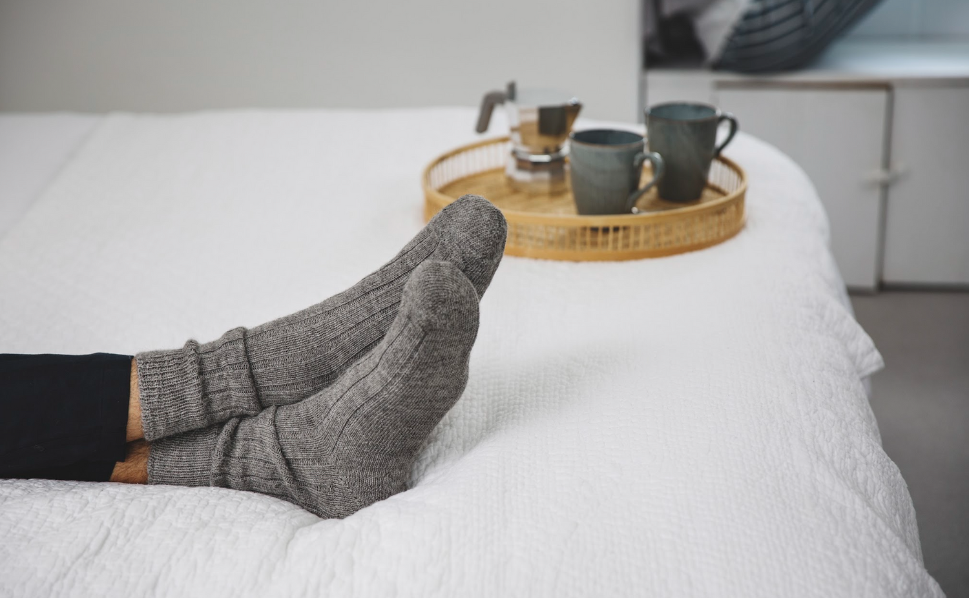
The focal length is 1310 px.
how wide would u say the glass coffee pot is
=> 0.14 m
wondering how long the round bamboo tray is
=> 0.37 m
From where this photo was taken, how far away is the round bamboo tray?
=> 1.50 m
